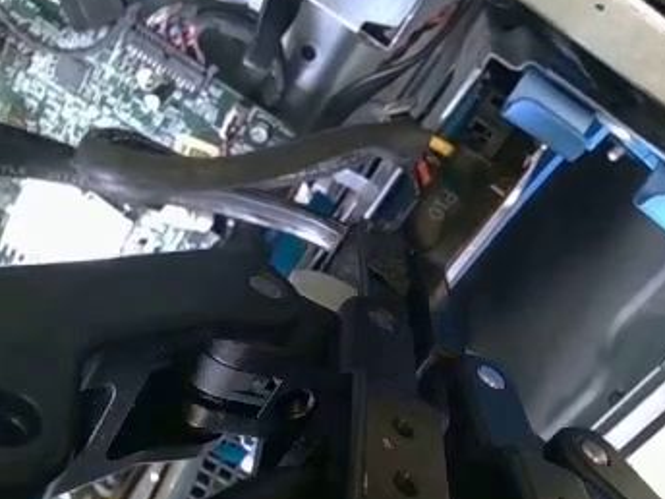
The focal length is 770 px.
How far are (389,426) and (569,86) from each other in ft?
0.26

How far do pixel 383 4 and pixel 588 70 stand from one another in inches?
2.61

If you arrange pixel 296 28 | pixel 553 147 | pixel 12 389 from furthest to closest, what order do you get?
pixel 296 28
pixel 553 147
pixel 12 389

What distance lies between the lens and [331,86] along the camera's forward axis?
11.69 inches

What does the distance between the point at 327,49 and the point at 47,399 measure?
0.778ft

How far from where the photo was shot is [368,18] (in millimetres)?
196

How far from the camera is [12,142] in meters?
0.14

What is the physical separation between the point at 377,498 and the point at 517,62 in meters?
0.09

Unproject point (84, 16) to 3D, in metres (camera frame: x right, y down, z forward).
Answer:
(-0.082, -0.076, 0.262)

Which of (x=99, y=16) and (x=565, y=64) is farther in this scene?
(x=99, y=16)

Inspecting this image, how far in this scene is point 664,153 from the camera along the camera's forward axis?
0.14m

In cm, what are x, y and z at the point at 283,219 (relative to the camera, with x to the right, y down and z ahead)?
(-1.0, -0.6, 15.2)

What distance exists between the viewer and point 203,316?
98 millimetres

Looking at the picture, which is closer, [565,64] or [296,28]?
[565,64]

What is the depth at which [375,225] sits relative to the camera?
15.7cm

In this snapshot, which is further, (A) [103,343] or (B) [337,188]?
(B) [337,188]

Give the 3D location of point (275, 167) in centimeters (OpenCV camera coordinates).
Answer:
(-1.0, -1.4, 13.9)

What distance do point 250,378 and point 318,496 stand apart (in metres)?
0.02

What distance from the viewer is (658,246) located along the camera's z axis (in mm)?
194

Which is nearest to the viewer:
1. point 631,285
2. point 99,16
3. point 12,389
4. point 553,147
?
point 12,389

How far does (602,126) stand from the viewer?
0.15 metres

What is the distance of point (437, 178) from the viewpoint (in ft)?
0.49

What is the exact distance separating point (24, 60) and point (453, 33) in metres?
0.18
